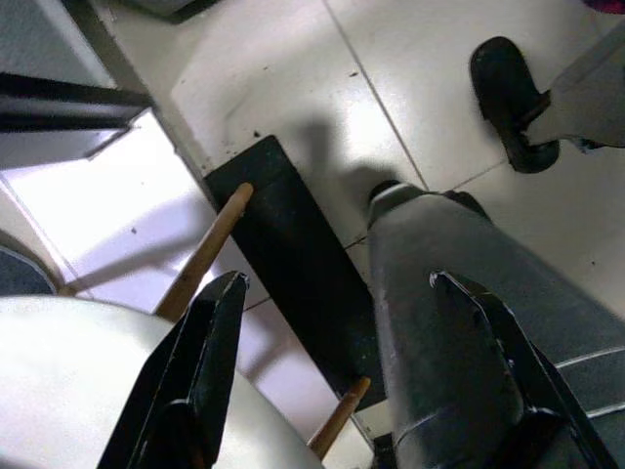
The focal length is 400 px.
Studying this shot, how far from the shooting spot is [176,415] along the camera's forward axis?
7.0 centimetres

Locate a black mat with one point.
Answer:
(292, 274)

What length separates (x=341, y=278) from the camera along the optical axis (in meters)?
0.638

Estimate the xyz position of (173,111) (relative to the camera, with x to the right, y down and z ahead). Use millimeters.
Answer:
(-218, -186, 607)

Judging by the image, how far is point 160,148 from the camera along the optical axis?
1.954 feet

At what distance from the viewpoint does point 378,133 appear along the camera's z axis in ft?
1.945

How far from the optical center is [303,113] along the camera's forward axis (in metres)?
0.593

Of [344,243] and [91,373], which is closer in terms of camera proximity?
[91,373]

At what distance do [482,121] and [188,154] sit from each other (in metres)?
0.444

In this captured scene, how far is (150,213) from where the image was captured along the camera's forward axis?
623 mm

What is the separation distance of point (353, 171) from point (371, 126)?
7.1cm

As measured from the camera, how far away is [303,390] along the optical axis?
67.4 cm

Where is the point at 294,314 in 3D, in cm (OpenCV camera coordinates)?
(-3.5, 13.1, 65.0)

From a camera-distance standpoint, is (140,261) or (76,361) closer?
(76,361)

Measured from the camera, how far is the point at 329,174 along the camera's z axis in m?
0.610

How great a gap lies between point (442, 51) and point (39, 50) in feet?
1.646

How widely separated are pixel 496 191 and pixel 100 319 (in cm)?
55.9

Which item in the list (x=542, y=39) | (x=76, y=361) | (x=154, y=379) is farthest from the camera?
(x=542, y=39)
